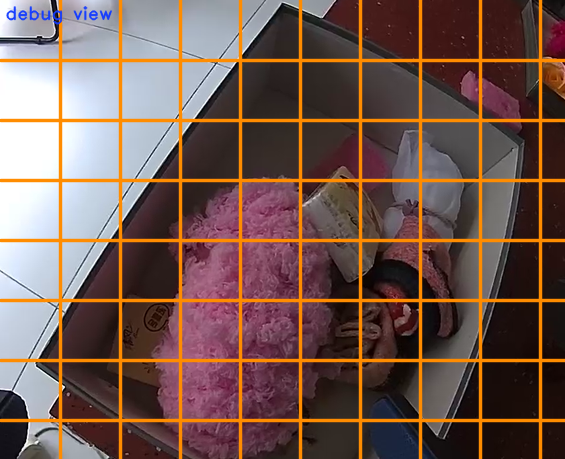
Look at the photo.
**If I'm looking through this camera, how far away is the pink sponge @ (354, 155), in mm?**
320 mm

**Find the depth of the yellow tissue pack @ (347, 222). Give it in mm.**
230 mm

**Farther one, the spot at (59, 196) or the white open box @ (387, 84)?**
the spot at (59, 196)

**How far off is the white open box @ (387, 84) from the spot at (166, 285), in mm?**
219 mm

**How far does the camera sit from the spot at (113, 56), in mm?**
1012 mm

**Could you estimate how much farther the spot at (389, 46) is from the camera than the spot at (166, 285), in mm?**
128 mm

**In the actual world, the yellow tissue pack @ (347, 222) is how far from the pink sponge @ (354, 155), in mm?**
108 mm

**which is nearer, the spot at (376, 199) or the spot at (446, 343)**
the spot at (446, 343)

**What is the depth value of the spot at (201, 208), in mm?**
303 mm

